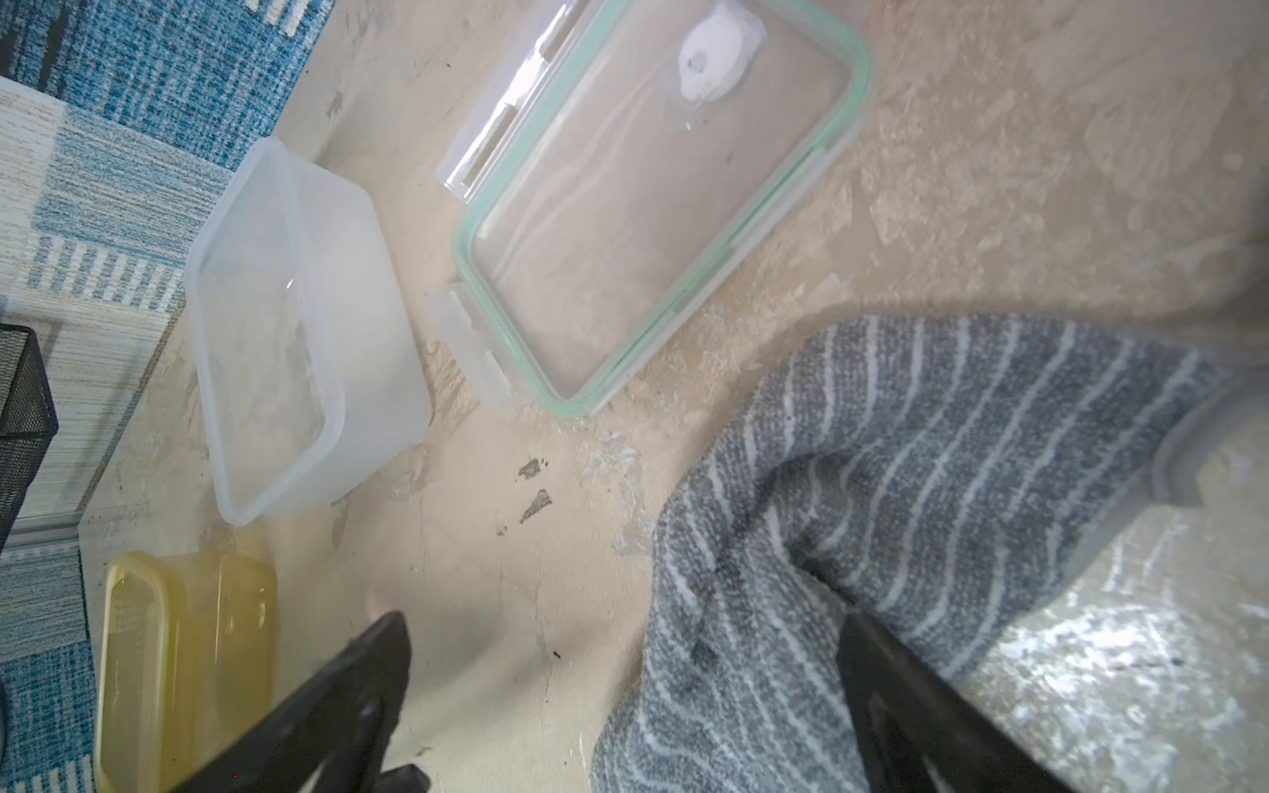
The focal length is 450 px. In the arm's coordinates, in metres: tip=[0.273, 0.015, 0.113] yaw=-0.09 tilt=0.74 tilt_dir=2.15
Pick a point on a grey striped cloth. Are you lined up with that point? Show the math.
Grey striped cloth: pixel (919, 477)
Where the gripper would land, going straight down: (719, 575)
Offset right in the picture ≈ 0.059 m
Offset up in the picture ≈ 0.029 m
Picture right, in the arm's axes = (cos(yaw), sin(yaw)) = (cos(-0.09), sin(-0.09)) = (0.996, -0.090)
Picture up, in the arm's axes = (-sin(yaw), cos(yaw)) = (0.090, 0.996)
Move = offset right · picture right + offset up · picture up = 0.059 · (0.996, -0.090) + 0.029 · (0.090, 0.996) = (0.061, 0.024) m
Target = tip + move = (0.273, 0.015) + (0.061, 0.024) = (0.334, 0.039) m
Length of the move = √(0.061² + 0.024²) = 0.066 m
Lined up (within 0.02 m)? 0.066 ≥ 0.02, so no
